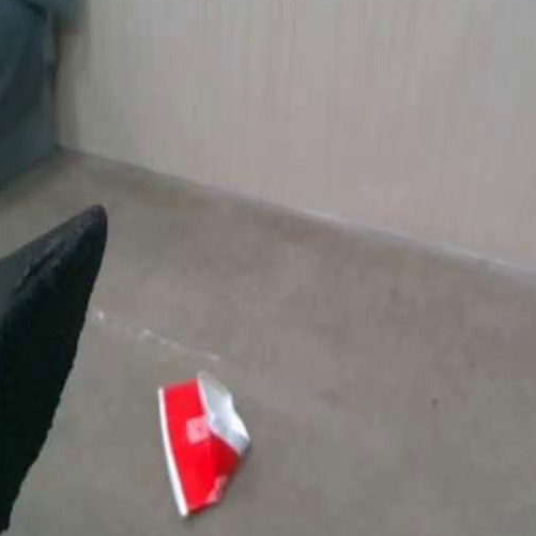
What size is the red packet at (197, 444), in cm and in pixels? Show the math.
Actual size ≈ 10.3 cm
Edges: (164, 453), (247, 432)
Size in the image = √((247 − 164)² + (453 − 432)²) = 86 px
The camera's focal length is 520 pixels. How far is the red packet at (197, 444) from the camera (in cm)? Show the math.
Distance from the camera = focal length × actual size / size in the image = 520 × 10.3 / 86 = 62.3 cm
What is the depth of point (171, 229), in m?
1.05
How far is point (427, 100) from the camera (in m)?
1.02
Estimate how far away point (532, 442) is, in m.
0.74
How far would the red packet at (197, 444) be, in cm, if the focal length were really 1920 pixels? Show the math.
Distance from the camera = focal length × actual size / size in the image = 1920 × 10.3 / 86 = 230.0 cm
